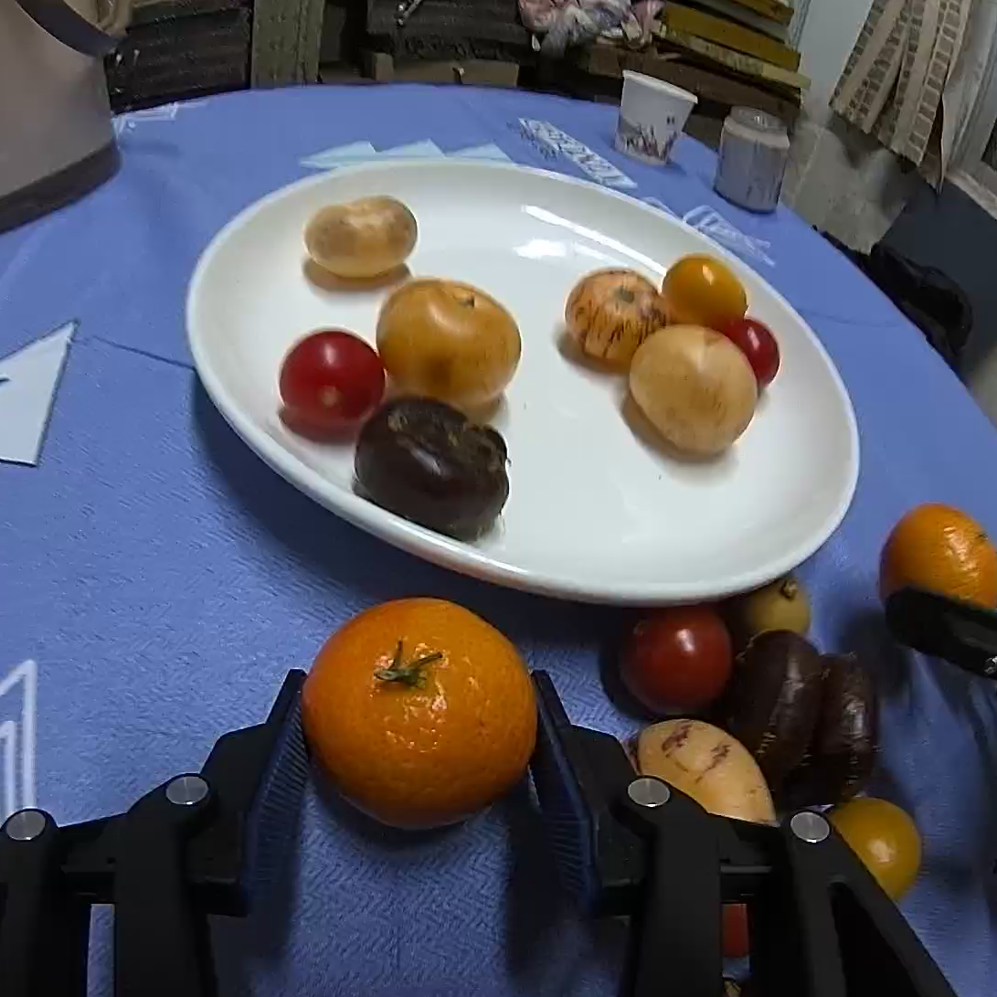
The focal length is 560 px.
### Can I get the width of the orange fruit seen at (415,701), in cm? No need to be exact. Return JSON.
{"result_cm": 4}

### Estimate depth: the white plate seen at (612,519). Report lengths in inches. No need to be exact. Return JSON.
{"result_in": 6}

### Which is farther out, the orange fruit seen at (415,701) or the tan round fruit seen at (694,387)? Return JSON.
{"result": "tan round fruit"}

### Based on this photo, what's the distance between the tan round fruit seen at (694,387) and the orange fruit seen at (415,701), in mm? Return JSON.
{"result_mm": 133}

